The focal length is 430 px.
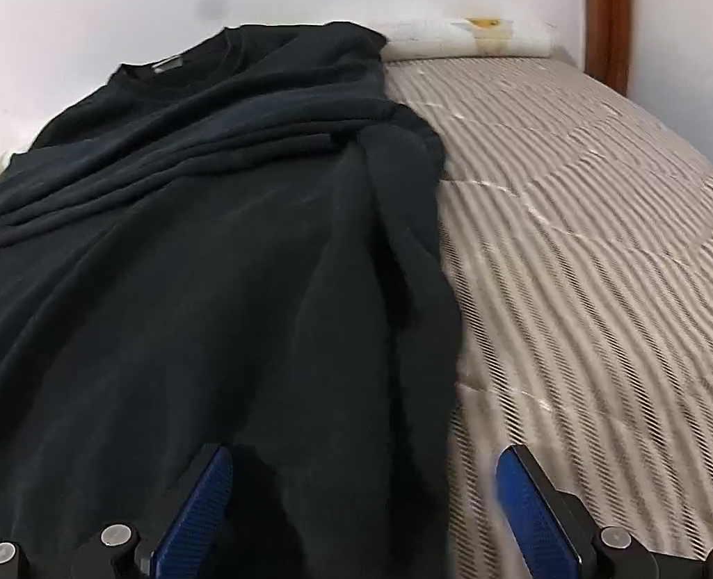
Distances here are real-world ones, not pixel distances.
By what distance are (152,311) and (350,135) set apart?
162 millimetres

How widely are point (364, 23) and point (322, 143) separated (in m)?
0.323

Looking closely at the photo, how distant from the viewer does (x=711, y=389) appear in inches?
4.65

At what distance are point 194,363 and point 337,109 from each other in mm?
191

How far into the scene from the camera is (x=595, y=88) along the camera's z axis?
365mm

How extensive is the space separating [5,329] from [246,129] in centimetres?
18.9

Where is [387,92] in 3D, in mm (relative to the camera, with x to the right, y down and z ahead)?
(28, -184, 372)

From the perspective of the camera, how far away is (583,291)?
0.163 meters

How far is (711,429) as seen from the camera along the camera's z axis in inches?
4.24

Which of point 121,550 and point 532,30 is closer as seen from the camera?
point 121,550

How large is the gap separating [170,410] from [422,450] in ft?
0.274

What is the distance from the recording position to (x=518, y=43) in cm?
44.0

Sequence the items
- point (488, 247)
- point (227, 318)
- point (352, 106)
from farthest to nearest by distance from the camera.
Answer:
point (352, 106) > point (488, 247) > point (227, 318)

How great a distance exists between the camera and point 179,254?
0.193 metres

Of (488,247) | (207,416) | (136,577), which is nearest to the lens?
(136,577)

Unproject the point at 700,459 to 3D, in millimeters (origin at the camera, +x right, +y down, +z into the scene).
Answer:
(116, 53, 101)

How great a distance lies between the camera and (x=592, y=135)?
10.85 inches

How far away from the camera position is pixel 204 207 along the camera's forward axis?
0.227m

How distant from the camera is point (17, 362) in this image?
147mm

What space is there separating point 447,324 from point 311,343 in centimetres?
4.6

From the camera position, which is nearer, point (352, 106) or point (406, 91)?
point (352, 106)

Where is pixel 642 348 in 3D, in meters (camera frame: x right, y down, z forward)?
(0.109, 0.020, 0.137)

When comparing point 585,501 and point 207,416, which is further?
point 207,416
